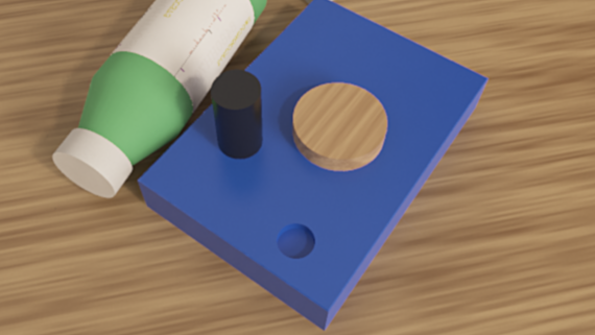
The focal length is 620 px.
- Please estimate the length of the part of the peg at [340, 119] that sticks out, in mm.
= 9
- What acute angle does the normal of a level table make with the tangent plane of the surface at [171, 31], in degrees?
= 79
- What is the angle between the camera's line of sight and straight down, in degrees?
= 31
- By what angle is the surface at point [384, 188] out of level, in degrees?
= 0
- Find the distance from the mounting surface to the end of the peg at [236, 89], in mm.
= 35
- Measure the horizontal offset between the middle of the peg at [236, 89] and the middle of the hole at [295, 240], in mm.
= 52
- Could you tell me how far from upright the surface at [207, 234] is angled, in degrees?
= 1
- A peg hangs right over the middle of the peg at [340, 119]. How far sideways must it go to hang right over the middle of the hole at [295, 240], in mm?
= 55
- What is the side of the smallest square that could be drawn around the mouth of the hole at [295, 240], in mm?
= 15
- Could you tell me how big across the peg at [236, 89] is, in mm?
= 20
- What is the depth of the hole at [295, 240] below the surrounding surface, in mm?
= 5
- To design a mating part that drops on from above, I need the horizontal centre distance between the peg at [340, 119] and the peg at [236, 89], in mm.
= 43
